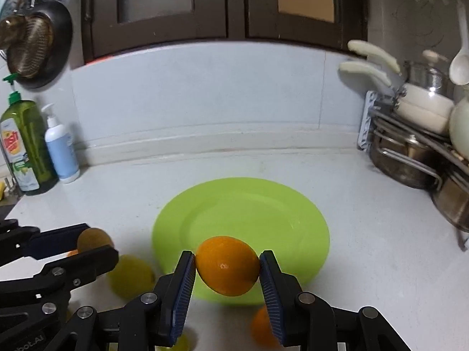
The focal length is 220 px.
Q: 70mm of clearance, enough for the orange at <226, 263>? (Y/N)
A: Y
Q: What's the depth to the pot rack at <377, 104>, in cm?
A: Estimated at 42.0cm.
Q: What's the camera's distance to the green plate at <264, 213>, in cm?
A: Depth: 30.8cm.
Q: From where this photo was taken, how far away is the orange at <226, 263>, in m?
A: Estimated at 0.107m.
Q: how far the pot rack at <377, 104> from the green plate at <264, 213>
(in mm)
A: It comes to 427mm.
